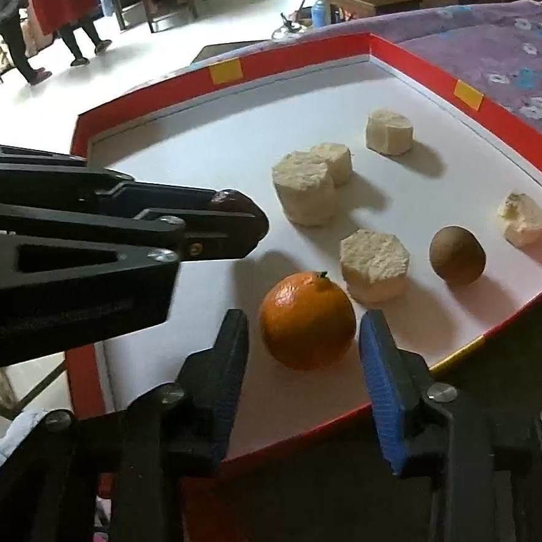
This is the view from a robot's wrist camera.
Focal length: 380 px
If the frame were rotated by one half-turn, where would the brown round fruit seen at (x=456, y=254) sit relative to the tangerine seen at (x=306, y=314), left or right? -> left
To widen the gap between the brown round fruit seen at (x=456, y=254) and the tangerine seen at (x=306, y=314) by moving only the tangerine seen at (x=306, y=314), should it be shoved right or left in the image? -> left
